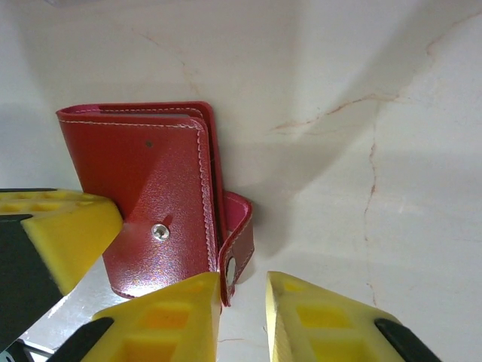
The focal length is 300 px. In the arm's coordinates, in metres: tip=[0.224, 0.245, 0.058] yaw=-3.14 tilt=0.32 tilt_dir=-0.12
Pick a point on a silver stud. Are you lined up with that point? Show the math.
Silver stud: pixel (160, 231)
Spot straight below the gripper: (275, 216)
Offset right in the image ≈ -0.051 m
Offset up in the image ≈ -0.009 m
Image right, in the arm's axes = (cos(yaw), sin(yaw)) = (cos(-3.14), sin(-3.14)) = (-1.000, -0.002)
Image up, in the arm's axes = (-sin(yaw), cos(yaw)) = (0.002, -1.000)
Move = offset right * image right + offset up * image up = -0.051 * (-1.000, -0.002) + (-0.009) * (0.002, -1.000) = (0.051, 0.009) m
Goal = tip + move = (0.224, 0.245) + (0.051, 0.009) = (0.275, 0.254) m
Distance to move = sqrt(0.051^2 + 0.009^2) = 0.052 m
Lined up (within 0.02 m)? 0.052 >= 0.02, so no
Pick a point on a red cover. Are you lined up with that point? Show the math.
Red cover: pixel (147, 156)
Spot straight below the gripper: (275, 216)
Offset right in the image ≈ -0.051 m
Offset up in the image ≈ 0.028 m
Image right, in the arm's axes = (cos(yaw), sin(yaw)) = (cos(-3.14), sin(-3.14)) = (-1.000, -0.002)
Image up, in the arm's axes = (-sin(yaw), cos(yaw)) = (0.002, -1.000)
Move = offset right * image right + offset up * image up = -0.051 * (-1.000, -0.002) + 0.028 * (0.002, -1.000) = (0.051, -0.028) m
Goal = tip + move = (0.224, 0.245) + (0.051, -0.028) = (0.275, 0.217) m
Distance to move = sqrt(0.051^2 + (-0.028)^2) = 0.058 m
Lined up (within 0.02 m)? 0.058 >= 0.02, so no
